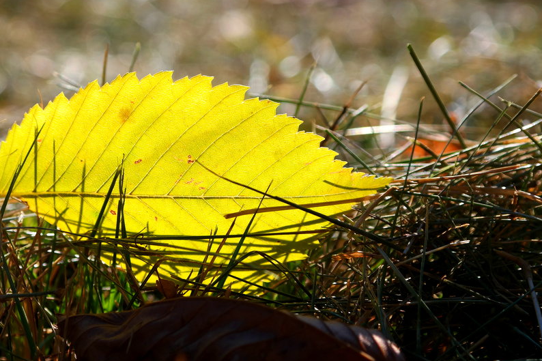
camera to the yellow leaf located at [177, 177] distance pls
Answer:
About 19.5cm.
depth from camera for point [150, 179]
Answer:
About 19.6cm.
Find the distance between point [191, 116] and the camera.
Answer:
About 19.4cm.
